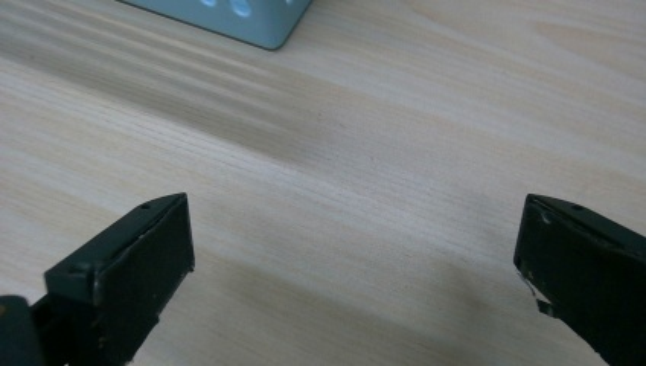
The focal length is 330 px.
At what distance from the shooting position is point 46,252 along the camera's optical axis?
0.370 ft

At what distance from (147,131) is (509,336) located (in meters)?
0.147

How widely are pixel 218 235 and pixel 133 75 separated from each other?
0.082 m

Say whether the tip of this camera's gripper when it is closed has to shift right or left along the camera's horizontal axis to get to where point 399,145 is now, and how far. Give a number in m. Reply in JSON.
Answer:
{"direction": "right", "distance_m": 0.021}

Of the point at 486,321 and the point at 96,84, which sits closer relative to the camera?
the point at 486,321

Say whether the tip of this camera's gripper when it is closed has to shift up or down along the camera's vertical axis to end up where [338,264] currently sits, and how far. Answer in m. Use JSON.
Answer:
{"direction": "down", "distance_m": 0.021}

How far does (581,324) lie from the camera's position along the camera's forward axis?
0.221 feet

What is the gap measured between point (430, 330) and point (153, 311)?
80 millimetres

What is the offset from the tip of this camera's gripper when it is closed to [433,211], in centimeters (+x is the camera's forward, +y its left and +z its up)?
(0.6, -3.1, -0.4)

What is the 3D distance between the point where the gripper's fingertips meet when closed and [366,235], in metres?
0.014

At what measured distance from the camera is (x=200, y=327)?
0.342 feet

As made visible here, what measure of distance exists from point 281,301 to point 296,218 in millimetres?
28

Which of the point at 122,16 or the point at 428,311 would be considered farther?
the point at 122,16

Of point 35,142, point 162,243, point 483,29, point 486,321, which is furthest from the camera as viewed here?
point 483,29

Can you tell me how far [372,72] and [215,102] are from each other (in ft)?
0.219

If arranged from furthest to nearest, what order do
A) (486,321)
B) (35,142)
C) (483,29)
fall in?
(483,29) → (35,142) → (486,321)

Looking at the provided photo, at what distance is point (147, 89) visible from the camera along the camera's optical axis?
0.138 metres

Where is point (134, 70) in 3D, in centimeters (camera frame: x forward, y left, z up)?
(14.1, 8.0, 4.8)

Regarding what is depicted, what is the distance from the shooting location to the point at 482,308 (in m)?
0.106

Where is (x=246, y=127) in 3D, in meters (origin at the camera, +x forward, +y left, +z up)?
(0.131, 0.030, 0.022)

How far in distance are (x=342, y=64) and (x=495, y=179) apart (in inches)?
3.04

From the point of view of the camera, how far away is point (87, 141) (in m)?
0.129

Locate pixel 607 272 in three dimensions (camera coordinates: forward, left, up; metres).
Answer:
(0.062, -0.054, -0.017)

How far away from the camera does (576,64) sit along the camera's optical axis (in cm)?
14.3

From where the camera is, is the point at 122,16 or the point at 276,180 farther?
the point at 122,16

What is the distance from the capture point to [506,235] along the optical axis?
0.115 metres

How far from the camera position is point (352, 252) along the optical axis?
0.113m
